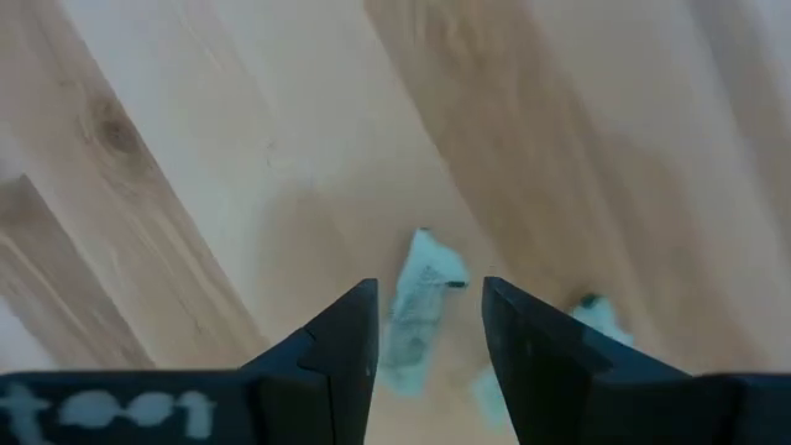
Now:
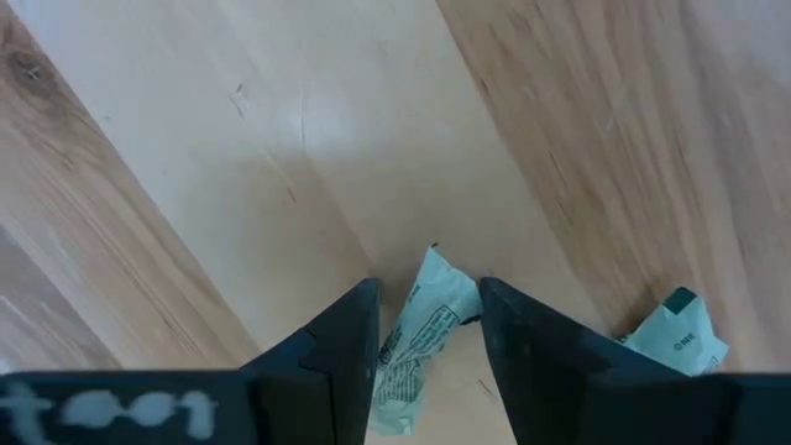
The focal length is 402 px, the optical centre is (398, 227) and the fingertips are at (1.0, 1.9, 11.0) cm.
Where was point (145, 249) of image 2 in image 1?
[187, 267]
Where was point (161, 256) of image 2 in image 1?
[198, 272]
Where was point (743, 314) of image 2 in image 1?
[639, 312]
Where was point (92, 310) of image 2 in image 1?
[135, 317]
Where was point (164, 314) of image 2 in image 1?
[199, 323]
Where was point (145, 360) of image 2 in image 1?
[173, 358]
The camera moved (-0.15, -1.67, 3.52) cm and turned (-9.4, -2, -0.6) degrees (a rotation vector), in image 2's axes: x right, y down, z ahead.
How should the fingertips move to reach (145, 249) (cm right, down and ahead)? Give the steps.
In image 1: (187, 267)
Lens distortion: small
With the camera's turn undone = (187, 267) rotated by (9.4, 2, 0.6) degrees = (205, 199)
Parallax in x = 205 - 145 = 60 px
Pixels from centre = 205 - 398 = -193 px
Depth = (focal length × move right - pixels from centre × move ahead) / parallax = (402 × (-0.15) - (-193) × 3.52) / 60 = (-60.3 - (-679.36)) / 60 = 619.06 / 60 = 10.3 cm
Right of the camera = (x - centre x) × depth / focal length = (145 - 398) × 10.3 / 402 = -6.5 cm
Down from the camera = (y - centre y) × depth / focal length = (249 - 227) × 10.3 / 402 = 0.6 cm
From the fingertips = (right, down, depth) - fingertips = (-6.5, 0.6, 10.3) - (1.0, 1.9, 11.0) = (-7.5, -1.3, -0.7) cm
Would closing now pinch that exact spot? no
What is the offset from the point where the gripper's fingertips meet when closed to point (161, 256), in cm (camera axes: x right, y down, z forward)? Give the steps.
In image 1: (198, 272)
Lens distortion: small
With the camera's turn undone = (198, 272) rotated by (9.4, 2, 0.6) degrees = (216, 204)
Parallax in x = 216 - 161 = 55 px
Pixels from centre = 216 - 398 = -182 px
Depth = (focal length × move right - pixels from centre × move ahead) / parallax = (402 × (-0.15) - (-182) × 3.52) / 55 = (-60.3 - (-640.64)) / 55 = 580.34 / 55 = 10.6 cm
Right of the camera = (x - centre x) × depth / focal length = (161 - 398) × 10.6 / 402 = -6.2 cm
Down from the camera = (y - centre y) × depth / focal length = (256 - 227) × 10.6 / 402 = 0.8 cm
From the fingertips = (right, down, depth) - fingertips = (-6.2, 0.8, 10.6) - (1.0, 1.9, 11.0) = (-7.2, -1.1, -0.4) cm
Would closing now pinch that exact spot? no
